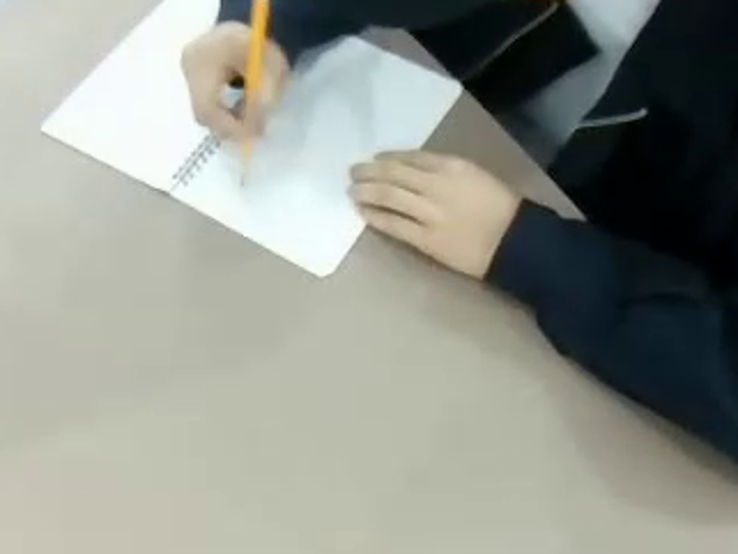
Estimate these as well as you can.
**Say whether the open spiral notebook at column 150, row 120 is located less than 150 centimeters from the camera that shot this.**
yes

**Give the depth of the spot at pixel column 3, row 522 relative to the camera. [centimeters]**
Roughly 49.6 centimeters from the viewpoint.

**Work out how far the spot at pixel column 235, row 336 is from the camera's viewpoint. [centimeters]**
Looks like 56.1 centimeters.

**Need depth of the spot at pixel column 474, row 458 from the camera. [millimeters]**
Approximately 522 millimeters.

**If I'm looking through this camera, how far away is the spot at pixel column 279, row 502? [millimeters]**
About 507 millimeters.

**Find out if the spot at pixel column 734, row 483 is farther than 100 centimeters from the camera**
no

